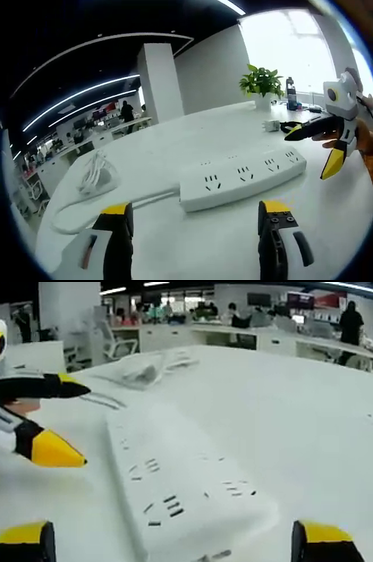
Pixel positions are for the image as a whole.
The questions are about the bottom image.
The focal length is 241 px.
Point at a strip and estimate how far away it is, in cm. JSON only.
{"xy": [181, 479], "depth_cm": 16.4}
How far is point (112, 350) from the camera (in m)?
3.090
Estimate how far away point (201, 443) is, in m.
0.211
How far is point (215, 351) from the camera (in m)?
0.893
